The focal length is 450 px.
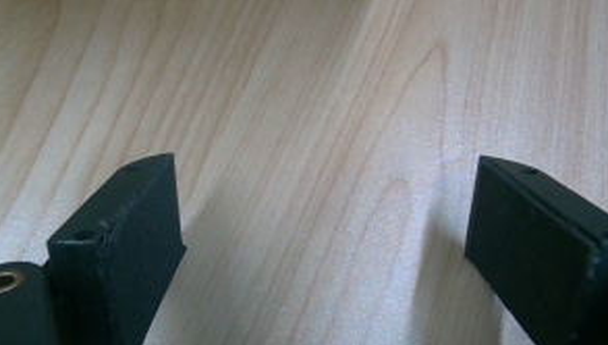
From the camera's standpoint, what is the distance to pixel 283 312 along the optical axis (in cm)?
9.7

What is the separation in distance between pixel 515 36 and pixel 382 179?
2.67 inches

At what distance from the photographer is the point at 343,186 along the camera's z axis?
0.370 feet

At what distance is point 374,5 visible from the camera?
5.66 inches

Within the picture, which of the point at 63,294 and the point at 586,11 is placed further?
the point at 586,11

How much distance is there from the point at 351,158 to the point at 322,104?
0.018 m

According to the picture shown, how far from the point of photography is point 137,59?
0.129m

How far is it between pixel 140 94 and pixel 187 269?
52 mm

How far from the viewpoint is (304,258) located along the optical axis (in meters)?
0.103

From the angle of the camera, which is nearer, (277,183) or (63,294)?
(63,294)

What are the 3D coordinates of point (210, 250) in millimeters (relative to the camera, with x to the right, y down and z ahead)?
(-22, 18, 103)

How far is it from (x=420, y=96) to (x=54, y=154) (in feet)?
0.324

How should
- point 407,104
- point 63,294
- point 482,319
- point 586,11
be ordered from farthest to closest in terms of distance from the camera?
1. point 586,11
2. point 407,104
3. point 482,319
4. point 63,294

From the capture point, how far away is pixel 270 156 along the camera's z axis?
0.380ft

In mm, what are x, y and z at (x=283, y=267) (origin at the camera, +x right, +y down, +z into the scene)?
(-5, 22, 102)

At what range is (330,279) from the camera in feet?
0.332

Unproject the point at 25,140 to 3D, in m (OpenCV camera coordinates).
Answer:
(-0.073, -0.008, 0.115)

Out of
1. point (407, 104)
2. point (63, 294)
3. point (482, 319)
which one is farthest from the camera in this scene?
point (407, 104)

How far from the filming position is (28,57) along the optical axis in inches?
5.03

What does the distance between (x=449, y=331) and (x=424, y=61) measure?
76mm

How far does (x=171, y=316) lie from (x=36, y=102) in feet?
0.235

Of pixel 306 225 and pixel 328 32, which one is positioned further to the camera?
pixel 328 32

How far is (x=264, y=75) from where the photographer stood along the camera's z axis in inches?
5.04
